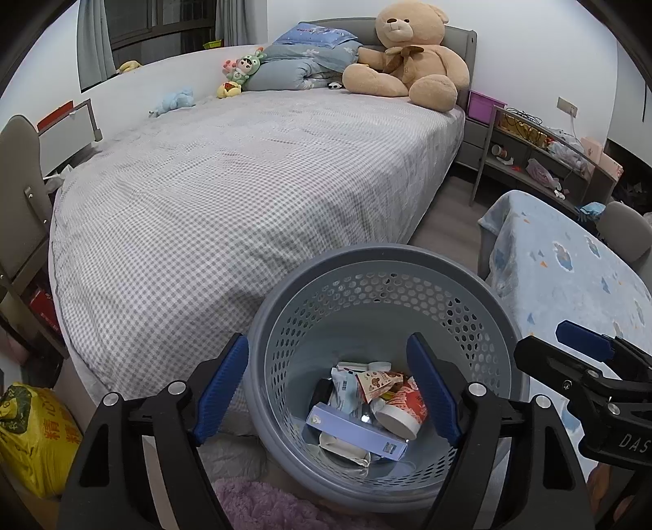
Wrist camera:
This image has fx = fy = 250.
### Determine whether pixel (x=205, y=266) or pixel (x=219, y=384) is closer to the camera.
pixel (x=219, y=384)

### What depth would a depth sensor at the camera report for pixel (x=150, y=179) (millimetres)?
309

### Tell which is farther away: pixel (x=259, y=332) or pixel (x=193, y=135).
pixel (x=193, y=135)

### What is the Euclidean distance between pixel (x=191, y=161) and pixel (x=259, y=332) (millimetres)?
335

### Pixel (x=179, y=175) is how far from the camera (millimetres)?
311

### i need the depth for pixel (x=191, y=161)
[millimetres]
349

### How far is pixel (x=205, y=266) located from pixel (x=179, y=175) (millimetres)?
217

